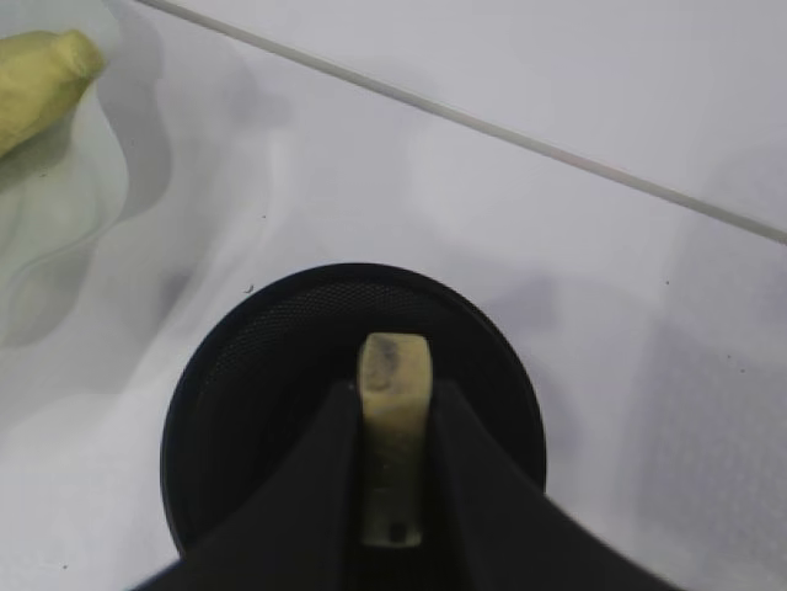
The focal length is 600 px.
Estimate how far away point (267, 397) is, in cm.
14.7
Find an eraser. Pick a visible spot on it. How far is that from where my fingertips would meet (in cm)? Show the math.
Where the fingertips would meet: at (390, 399), depth ~ 12.1 cm
Eraser: at (391, 431), depth ~ 10.3 cm
Forward = object depth - fingertip depth = 10.3 - 12.1 = -1.8 cm
Right of the fingertips ~ 0.0 cm
Down from the fingertips ~ 0.2 cm
Straight-line distance = sqrt(forward**2 + right**2 + down**2) = sqrt((-1.8)**2 + 0.0**2 + 0.2**2) = 1.8 cm
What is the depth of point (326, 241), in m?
0.257
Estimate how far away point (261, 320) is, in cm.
14.4
